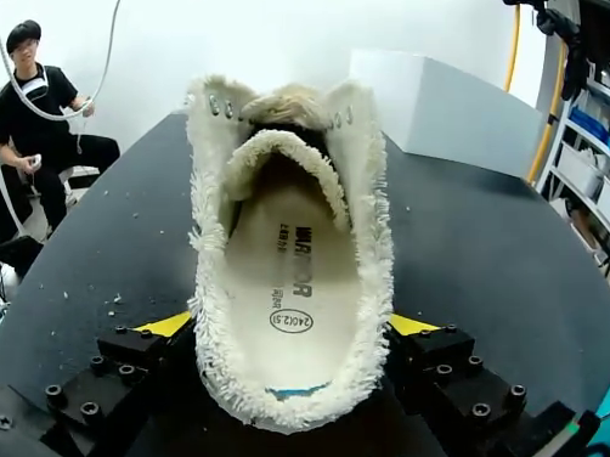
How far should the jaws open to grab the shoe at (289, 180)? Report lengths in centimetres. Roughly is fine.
Approximately 7 centimetres
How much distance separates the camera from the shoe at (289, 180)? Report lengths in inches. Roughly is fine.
Approximately 6 inches
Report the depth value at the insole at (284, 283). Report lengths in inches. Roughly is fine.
Approximately 4 inches
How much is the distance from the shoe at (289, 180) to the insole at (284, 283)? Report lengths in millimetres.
Approximately 70 millimetres
